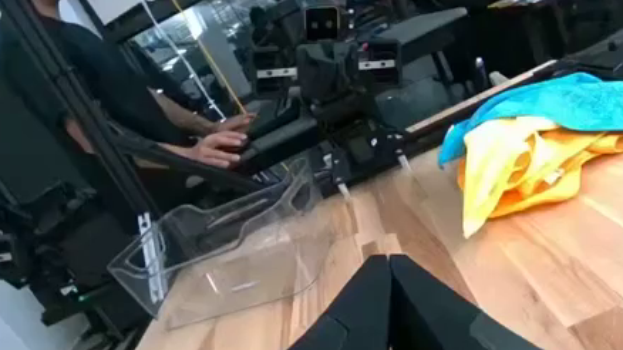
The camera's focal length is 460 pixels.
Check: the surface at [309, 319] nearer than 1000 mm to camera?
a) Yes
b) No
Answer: a) Yes
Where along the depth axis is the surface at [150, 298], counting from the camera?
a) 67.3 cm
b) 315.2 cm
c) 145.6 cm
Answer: a) 67.3 cm
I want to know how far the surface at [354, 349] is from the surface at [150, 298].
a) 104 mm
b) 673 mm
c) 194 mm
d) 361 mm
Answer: b) 673 mm
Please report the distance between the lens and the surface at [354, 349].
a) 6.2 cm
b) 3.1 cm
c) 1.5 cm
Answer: a) 6.2 cm
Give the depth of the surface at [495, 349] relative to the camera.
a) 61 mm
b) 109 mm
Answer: a) 61 mm
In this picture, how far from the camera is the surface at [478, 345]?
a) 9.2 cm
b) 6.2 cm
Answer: b) 6.2 cm
